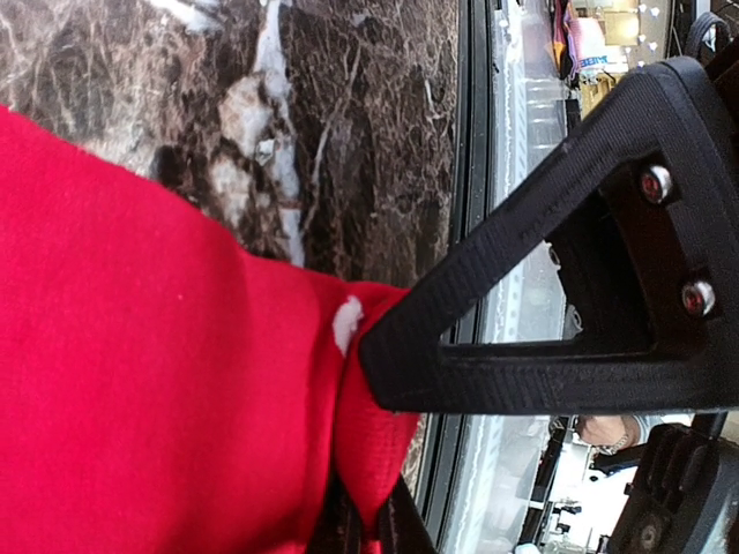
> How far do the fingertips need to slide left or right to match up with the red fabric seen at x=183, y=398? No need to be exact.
0.03 m left
